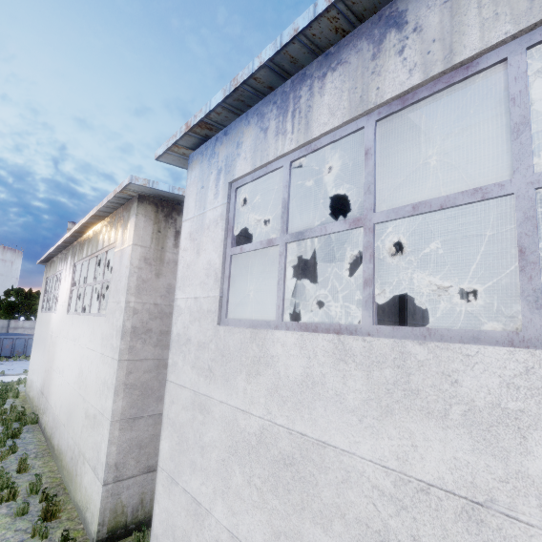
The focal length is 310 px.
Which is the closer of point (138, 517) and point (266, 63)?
point (266, 63)

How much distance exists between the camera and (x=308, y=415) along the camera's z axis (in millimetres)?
2834

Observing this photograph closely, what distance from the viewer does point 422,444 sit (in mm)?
2093

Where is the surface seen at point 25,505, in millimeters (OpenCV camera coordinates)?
(-6031, 5762, 7303)

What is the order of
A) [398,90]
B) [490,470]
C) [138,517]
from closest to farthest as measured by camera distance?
[490,470]
[398,90]
[138,517]

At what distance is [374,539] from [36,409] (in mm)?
17421

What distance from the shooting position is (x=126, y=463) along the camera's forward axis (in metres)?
6.85

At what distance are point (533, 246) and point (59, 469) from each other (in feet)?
42.3

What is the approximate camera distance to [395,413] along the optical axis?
2.26 metres

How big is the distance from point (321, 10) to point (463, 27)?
1.33 metres

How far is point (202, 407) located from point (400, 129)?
17.2ft

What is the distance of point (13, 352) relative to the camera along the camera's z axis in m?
31.4

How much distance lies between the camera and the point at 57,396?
11183 mm

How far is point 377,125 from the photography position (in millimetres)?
2949

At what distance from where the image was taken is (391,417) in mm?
2275

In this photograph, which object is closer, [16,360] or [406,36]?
[406,36]

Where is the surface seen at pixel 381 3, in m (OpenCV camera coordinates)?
(1.03, -2.49, 2.94)

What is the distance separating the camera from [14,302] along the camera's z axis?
37.7 meters

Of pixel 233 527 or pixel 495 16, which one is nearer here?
pixel 495 16

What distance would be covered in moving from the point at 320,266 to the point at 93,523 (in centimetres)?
776

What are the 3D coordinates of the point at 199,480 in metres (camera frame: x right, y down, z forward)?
(-0.94, 2.77, 3.93)

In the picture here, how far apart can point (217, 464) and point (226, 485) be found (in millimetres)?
276

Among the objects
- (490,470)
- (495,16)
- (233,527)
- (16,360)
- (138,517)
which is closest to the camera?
(490,470)
